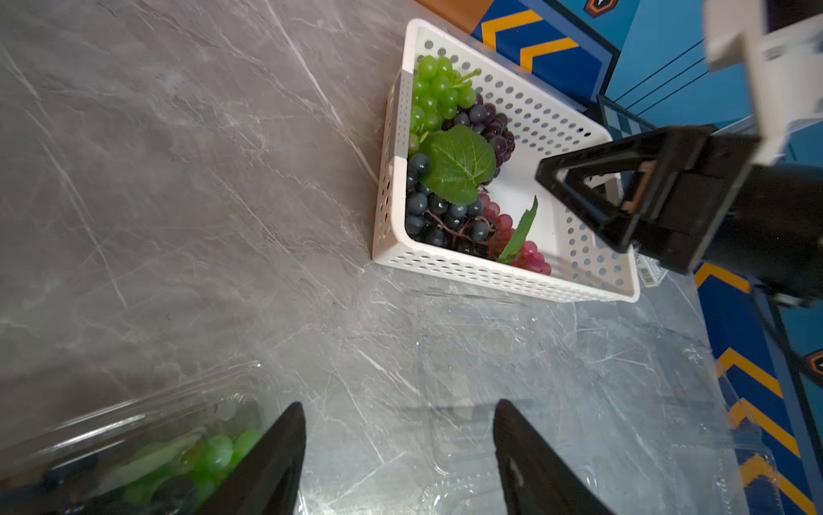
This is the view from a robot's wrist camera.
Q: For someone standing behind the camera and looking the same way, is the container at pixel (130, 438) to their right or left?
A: left
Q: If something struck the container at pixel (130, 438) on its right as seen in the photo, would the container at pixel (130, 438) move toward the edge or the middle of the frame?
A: the edge
